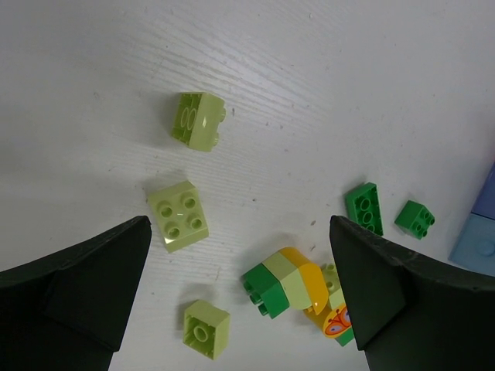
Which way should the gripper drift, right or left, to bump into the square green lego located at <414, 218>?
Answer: Right
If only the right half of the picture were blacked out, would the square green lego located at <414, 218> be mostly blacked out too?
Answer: Yes
